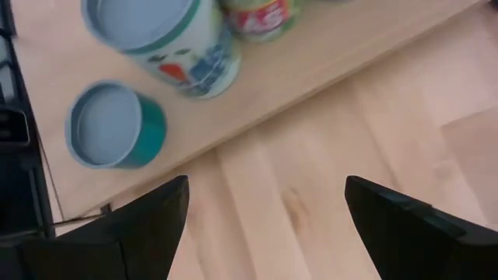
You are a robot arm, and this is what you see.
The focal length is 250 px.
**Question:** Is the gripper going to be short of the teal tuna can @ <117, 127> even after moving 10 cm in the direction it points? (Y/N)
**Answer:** N

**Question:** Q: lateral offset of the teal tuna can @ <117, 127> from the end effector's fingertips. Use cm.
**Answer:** Left: 10.3 cm

